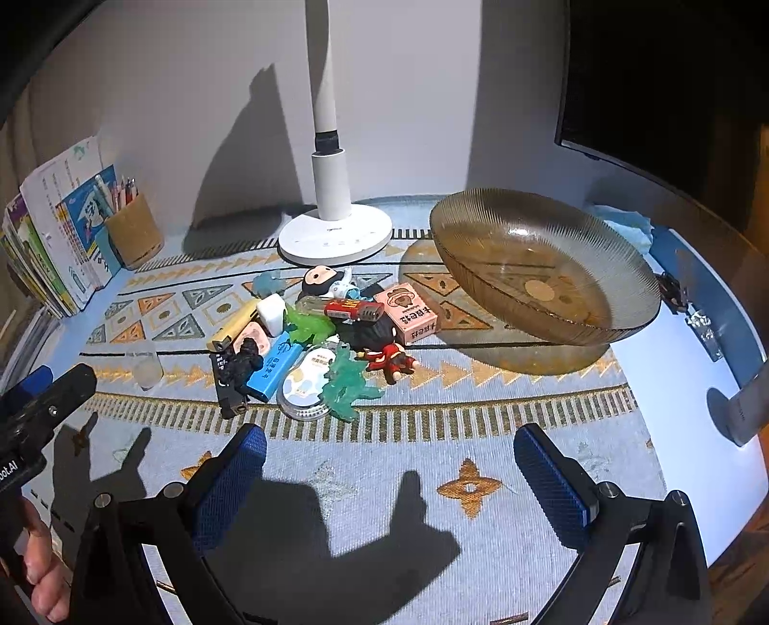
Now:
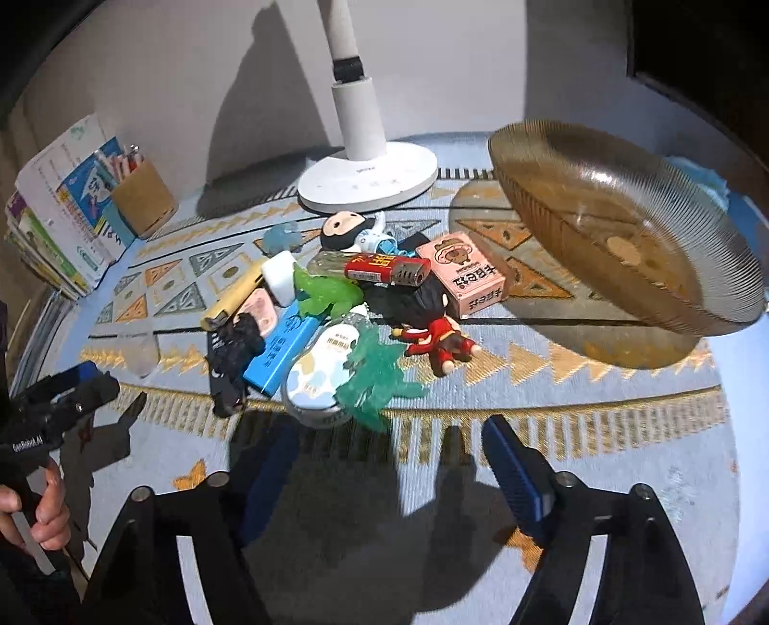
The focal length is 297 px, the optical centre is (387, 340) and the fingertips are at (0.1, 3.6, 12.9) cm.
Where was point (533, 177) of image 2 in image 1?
[468, 236]
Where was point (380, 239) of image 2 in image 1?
[348, 288]
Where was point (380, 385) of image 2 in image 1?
[351, 387]
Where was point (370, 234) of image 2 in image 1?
[340, 284]
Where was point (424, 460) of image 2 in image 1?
[382, 439]
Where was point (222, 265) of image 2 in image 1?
[215, 301]
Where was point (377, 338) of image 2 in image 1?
[347, 357]
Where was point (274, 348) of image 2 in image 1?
[270, 365]
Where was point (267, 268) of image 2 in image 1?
[261, 306]
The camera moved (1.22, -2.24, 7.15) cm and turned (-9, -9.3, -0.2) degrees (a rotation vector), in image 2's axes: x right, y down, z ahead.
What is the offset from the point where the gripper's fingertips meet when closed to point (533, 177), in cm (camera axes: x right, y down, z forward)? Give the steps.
Same point in image 1: (468, 236)
Lens distortion: too large to triangulate
Depth ≈ 22.7 cm
Right of the camera ≈ 14.0 cm
Down from the camera ≈ -15.7 cm
From the fingertips = (right, down, depth) − fingertips = (14.0, -15.7, 22.7) − (0.1, 3.6, 12.9) = (13.9, -19.3, 9.8) cm
Is that point where the fingertips would close? no
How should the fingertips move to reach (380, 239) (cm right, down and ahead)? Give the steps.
Same point in image 1: (348, 288)
Lens distortion: small
Corrected for the turn = (348, 288) rotated by (9, 9.3, 0.2) degrees = (396, 239)
Disparity in x = 396 − 380 = 16 px
Pixels from centre = 396 − 387 = 9 px
Depth = (focal length × move right − pixels from centre × move ahead) ÷ disparity = (297 × 1.22 − 9 × 7.15) ÷ 16 = (362.34 − 64.35) ÷ 16 = 297.99 ÷ 16 = 18.6 cm
Right of the camera ≈ -0.4 cm
Down from the camera ≈ -6.6 cm
From the fingertips = (right, down, depth) − fingertips = (-0.4, -6.6, 18.6) − (0.1, 3.6, 12.9) = (-0.5, -10.2, 5.7) cm
Is that point where the fingertips would close? no
